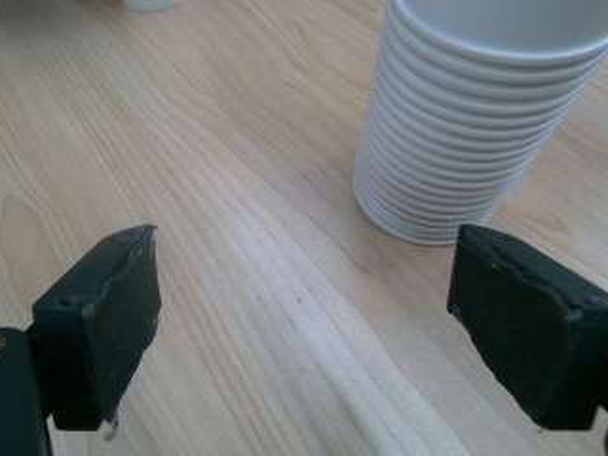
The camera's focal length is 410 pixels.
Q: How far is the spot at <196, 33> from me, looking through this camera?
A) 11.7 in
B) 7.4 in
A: A
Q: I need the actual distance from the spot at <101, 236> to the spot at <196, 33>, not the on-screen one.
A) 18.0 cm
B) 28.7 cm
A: A
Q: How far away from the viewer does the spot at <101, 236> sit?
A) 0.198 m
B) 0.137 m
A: A
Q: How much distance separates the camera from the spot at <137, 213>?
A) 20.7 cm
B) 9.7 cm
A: A
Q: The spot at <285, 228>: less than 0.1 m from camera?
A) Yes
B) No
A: B
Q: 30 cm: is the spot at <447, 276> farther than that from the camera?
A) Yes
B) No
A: B
